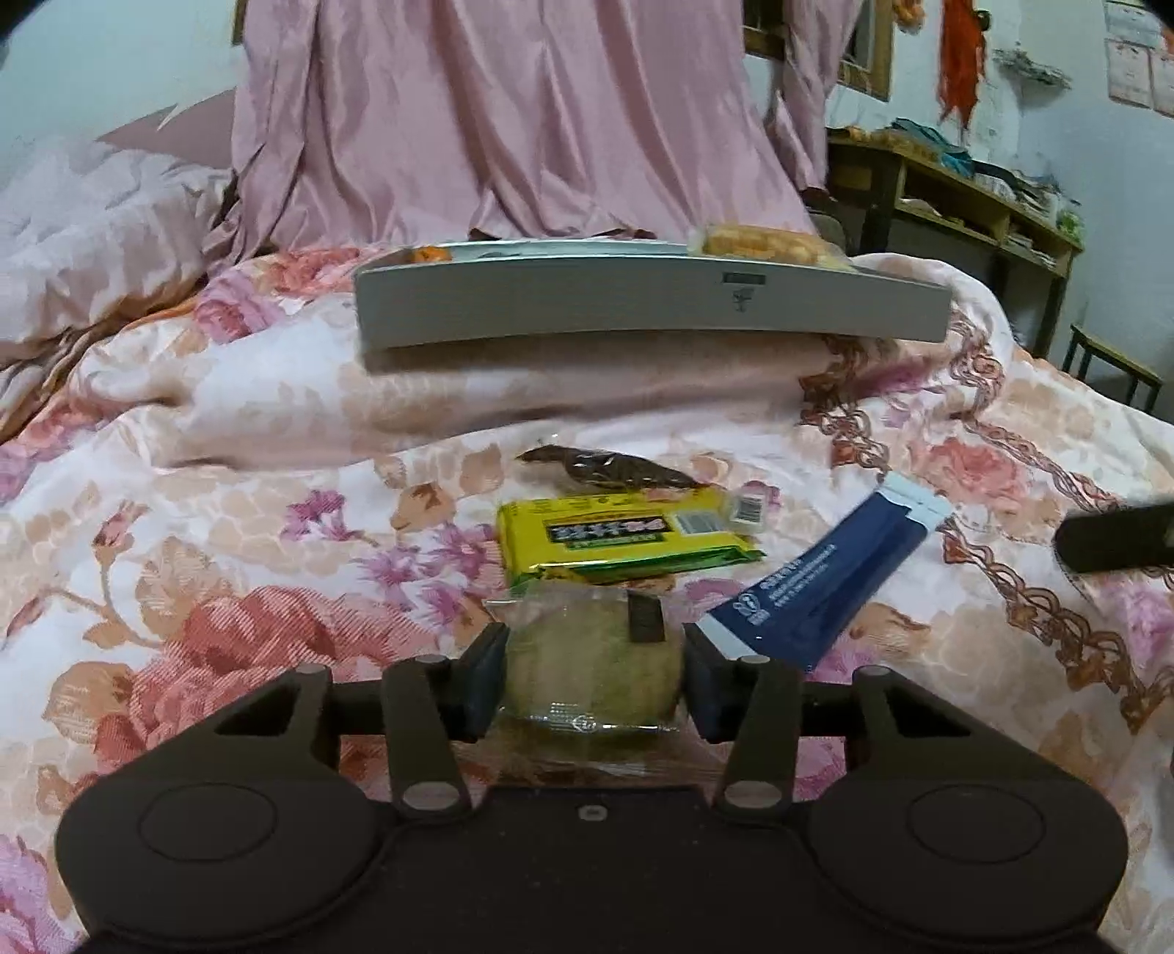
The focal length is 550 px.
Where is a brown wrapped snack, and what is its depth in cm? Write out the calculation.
Position in the image: (613, 470)
Endpoints: (521, 461), (699, 482)
Size in pixels = sqrt((699 - 521)^2 + (482 - 461)^2) = 179 px
True size ≈ 9.0 cm
Distance = focal length * true size / size in pixels = 550 * 9.0 / 179 = 27.7 cm
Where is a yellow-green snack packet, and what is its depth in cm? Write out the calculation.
Position in the image: (624, 540)
Endpoints: (500, 548), (745, 523)
Size in pixels = sqrt((745 - 500)^2 + (548 - 523)^2) = 246 px
True size ≈ 11.1 cm
Distance = focal length * true size / size in pixels = 550 * 11.1 / 246 = 24.8 cm
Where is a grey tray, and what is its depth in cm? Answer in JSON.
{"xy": [646, 305], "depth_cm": 24.8}
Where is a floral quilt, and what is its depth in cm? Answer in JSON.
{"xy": [221, 588], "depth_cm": 17.2}
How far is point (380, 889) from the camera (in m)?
0.043
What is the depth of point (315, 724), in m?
0.073
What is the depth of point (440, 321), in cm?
23.2
